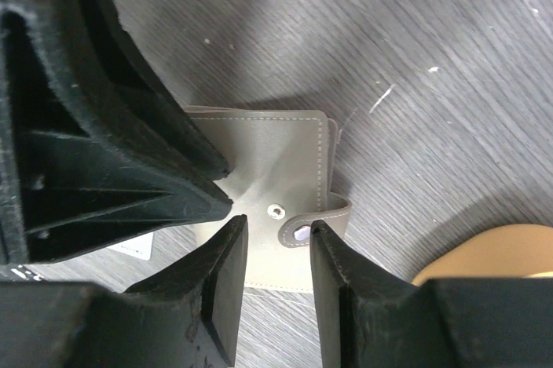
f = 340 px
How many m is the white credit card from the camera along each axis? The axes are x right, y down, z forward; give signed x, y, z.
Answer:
-0.096, 0.046, 0.228
